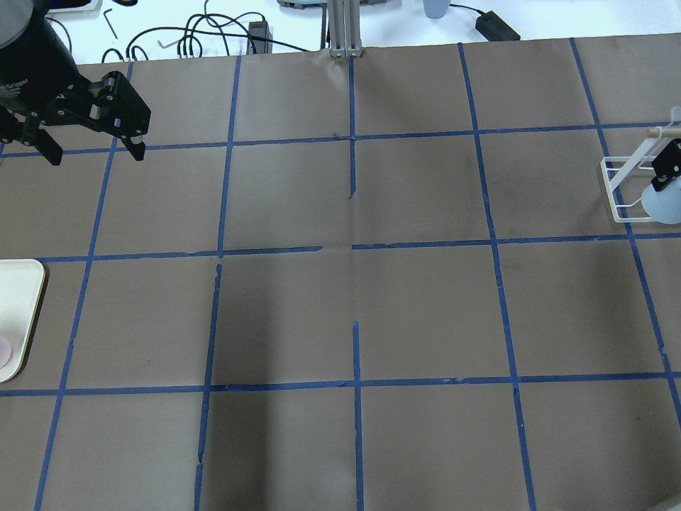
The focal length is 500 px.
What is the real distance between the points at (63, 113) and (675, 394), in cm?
88.5
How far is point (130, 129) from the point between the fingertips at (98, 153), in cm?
7.2
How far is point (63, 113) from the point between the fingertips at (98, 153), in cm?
8.9
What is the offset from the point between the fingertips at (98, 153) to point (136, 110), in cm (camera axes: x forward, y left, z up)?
-7.0, -7.0, 2.6
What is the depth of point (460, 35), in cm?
117.4
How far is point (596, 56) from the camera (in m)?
1.04
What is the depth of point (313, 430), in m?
0.76
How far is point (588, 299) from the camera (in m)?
0.82
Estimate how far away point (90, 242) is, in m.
0.91
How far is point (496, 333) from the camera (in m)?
0.81
